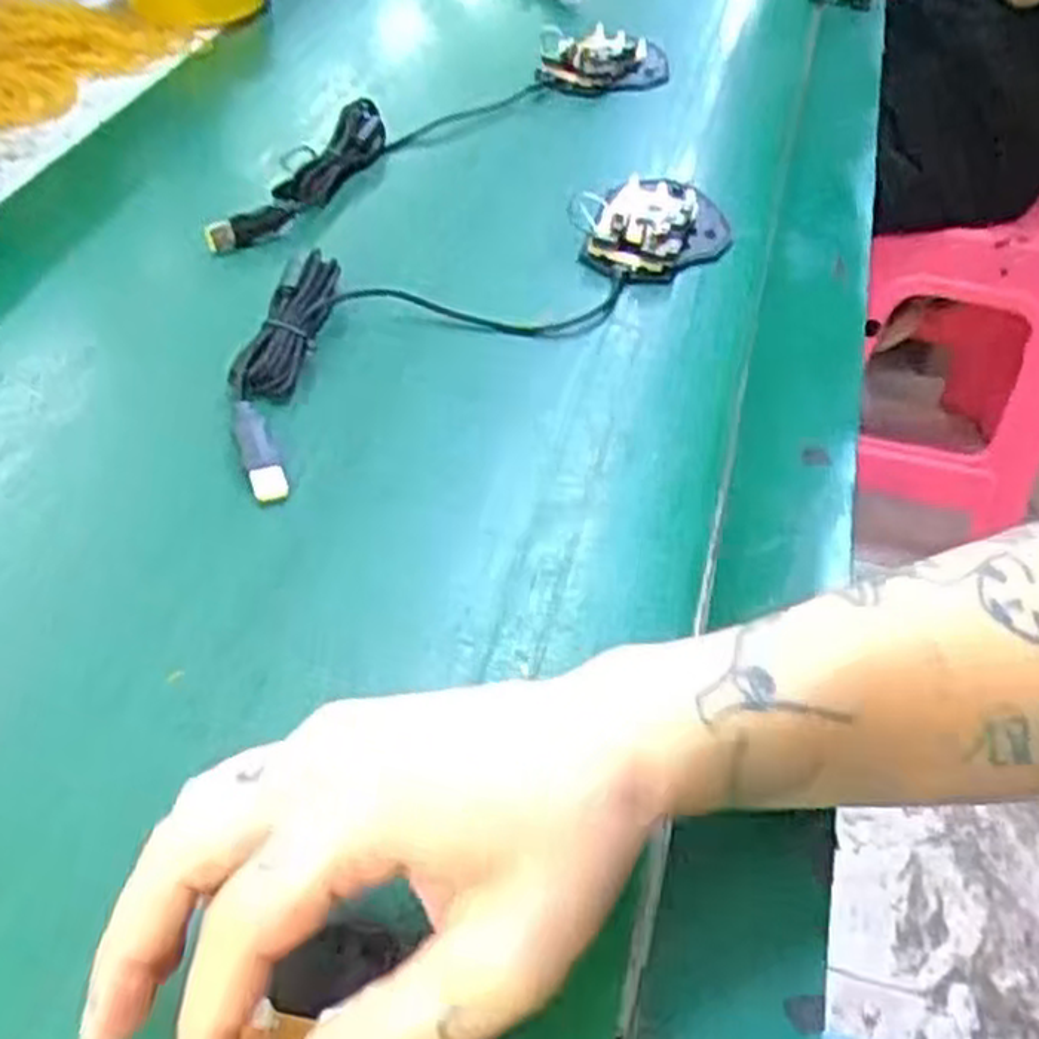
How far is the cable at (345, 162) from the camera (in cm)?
67.1
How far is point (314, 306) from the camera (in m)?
0.517
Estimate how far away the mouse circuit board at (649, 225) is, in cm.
60.7
